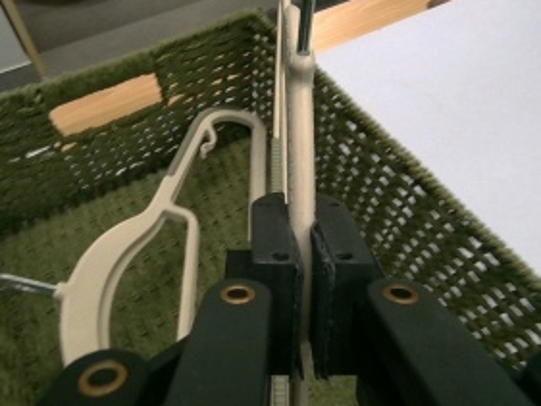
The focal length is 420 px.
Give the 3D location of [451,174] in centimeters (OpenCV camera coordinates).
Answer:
(16.6, -2.7, 39.1)

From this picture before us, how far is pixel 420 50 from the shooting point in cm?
50.2

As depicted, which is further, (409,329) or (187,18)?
(187,18)

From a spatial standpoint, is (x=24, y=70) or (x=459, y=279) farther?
(x=24, y=70)

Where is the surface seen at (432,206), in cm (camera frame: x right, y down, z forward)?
(9.1, 0.2, 23.9)

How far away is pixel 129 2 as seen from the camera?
159.4 cm

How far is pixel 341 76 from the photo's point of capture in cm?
46.6

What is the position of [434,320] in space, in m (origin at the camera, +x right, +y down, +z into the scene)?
(0.025, 0.018, 0.064)

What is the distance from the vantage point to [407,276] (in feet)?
0.963

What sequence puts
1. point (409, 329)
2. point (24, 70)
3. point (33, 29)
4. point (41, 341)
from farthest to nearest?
point (33, 29), point (24, 70), point (41, 341), point (409, 329)

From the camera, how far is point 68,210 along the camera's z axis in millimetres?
337

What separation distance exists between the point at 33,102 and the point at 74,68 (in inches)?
49.26

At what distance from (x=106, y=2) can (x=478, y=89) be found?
1.561m

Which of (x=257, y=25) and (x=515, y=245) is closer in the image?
(x=257, y=25)

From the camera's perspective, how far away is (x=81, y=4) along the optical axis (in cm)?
156.6

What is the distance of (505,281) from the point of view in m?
0.217

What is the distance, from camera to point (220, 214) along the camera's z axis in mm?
344

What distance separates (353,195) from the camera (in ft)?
1.008

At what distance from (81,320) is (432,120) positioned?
1.224ft

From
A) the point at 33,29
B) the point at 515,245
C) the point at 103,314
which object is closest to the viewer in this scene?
the point at 103,314

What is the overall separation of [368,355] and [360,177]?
0.728ft

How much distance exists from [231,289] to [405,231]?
22.1cm
